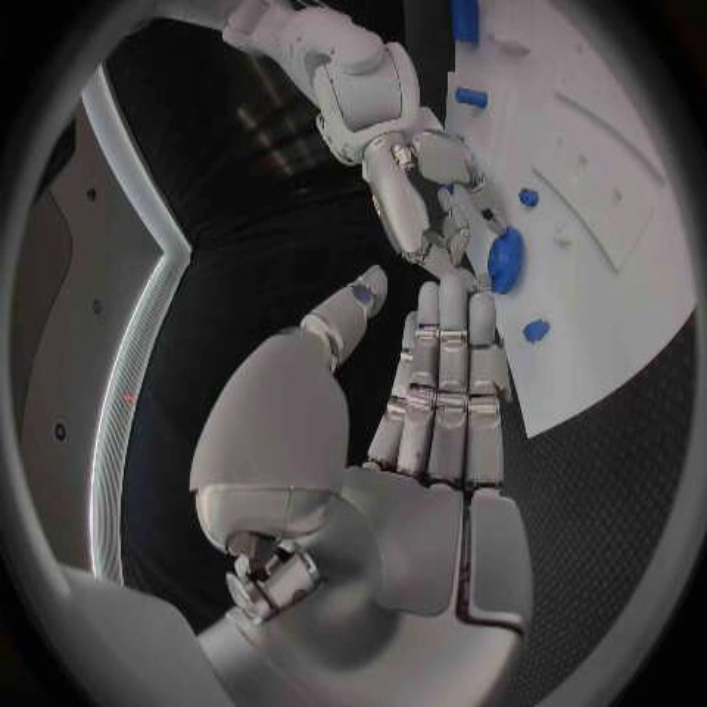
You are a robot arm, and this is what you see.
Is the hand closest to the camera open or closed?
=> It's open, with its fingers extended.
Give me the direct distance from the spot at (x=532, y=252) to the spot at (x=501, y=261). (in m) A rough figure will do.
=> 0.03 metres
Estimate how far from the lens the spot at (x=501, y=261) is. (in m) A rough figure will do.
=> 0.17 metres
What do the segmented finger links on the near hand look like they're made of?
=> Shiny metal, maybe with plastic
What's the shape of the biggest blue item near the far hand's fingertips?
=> It's a rounded, elongated oval.
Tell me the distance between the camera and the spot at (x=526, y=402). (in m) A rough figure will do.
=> 0.18 metres
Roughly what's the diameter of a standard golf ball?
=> About 43 mm
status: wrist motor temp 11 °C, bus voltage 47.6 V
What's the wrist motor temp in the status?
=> The wrist motor temp is 11 °C.
